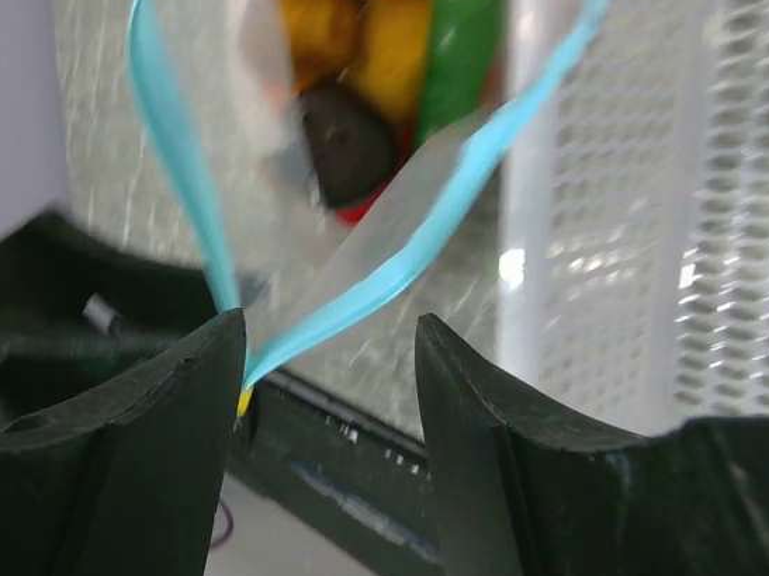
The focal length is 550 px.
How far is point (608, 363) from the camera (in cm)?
24.6
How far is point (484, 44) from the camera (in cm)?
23.8
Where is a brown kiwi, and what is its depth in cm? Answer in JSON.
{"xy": [315, 20], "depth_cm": 26.9}
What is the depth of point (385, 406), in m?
0.407
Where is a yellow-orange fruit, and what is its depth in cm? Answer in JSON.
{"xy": [392, 48], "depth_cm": 27.0}
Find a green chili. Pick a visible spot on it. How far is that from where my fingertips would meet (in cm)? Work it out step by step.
Where the fingertips would meet: at (327, 324), depth ~ 14.9 cm
Green chili: at (456, 20), depth ~ 23.2 cm
Ahead = object depth - fingertip depth = 23.2 - 14.9 = 8.3 cm
Right of the fingertips ~ 5.1 cm
Down from the fingertips ~ -11.8 cm
Total distance = sqrt(ahead**2 + right**2 + down**2) = sqrt(8.3**2 + 5.1**2 + (-11.8)**2) = 15.3 cm
